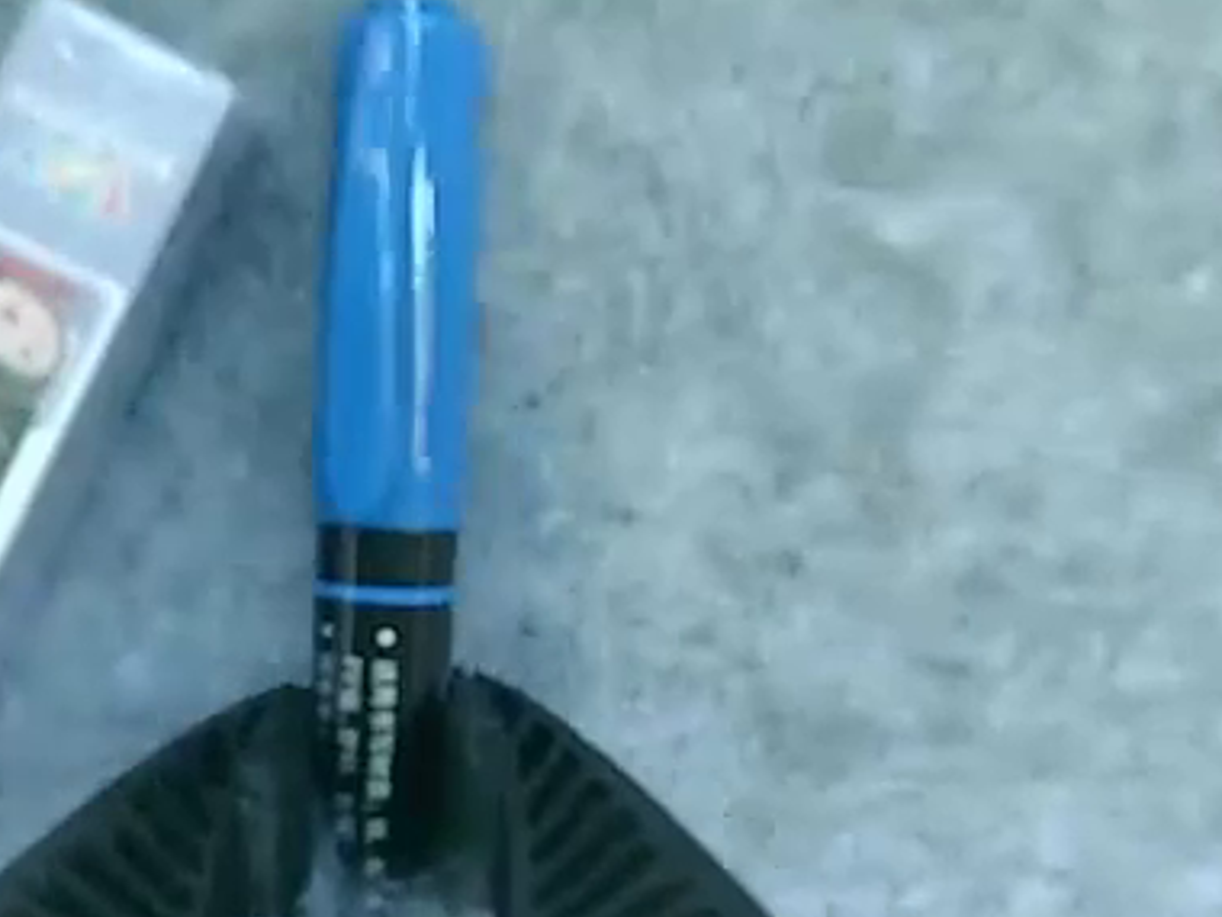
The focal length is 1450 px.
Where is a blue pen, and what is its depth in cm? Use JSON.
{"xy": [410, 62], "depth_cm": 12.1}
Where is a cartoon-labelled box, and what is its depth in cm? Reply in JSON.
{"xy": [11, 336], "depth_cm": 11.9}
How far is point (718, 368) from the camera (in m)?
0.128
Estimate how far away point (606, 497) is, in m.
0.130
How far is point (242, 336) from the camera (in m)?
0.134
